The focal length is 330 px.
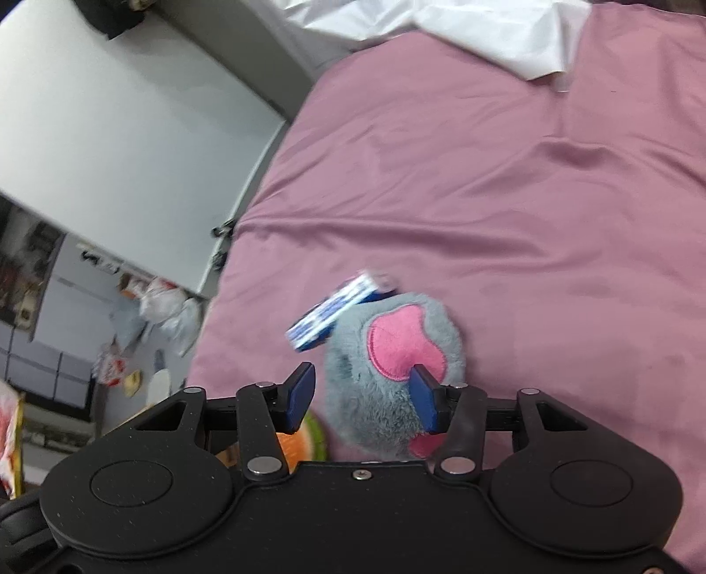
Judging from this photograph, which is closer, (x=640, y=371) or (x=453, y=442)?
(x=453, y=442)

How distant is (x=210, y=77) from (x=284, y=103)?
0.359 metres

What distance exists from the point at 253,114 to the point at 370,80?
112.1 centimetres

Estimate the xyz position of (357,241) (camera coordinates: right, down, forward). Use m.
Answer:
(-0.004, -0.040, 0.259)

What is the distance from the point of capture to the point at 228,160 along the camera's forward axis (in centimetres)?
118.4

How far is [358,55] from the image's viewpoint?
1.256ft

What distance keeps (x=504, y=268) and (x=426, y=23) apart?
1.094 feet

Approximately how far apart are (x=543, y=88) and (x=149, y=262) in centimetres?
123.1

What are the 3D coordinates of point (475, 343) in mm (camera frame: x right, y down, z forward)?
(63, 28, 176)

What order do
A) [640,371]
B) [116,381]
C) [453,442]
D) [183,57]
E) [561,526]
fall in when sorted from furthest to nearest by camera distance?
[116,381] → [183,57] → [640,371] → [453,442] → [561,526]

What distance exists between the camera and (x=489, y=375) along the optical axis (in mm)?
164

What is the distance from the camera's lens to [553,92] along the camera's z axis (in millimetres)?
192

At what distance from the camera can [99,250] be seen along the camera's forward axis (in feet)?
2.864

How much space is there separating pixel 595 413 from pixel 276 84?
143.4cm

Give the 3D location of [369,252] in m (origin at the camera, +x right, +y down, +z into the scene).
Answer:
(0.006, -0.031, 0.250)

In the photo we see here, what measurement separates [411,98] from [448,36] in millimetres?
101

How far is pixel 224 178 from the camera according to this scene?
3.885 ft

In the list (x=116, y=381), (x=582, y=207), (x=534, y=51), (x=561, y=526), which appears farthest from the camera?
(x=116, y=381)

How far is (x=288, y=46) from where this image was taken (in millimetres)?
517

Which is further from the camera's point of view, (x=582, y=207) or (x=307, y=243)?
(x=307, y=243)

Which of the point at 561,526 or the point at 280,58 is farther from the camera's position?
the point at 280,58

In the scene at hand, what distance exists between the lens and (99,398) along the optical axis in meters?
1.840

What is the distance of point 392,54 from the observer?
0.331 m
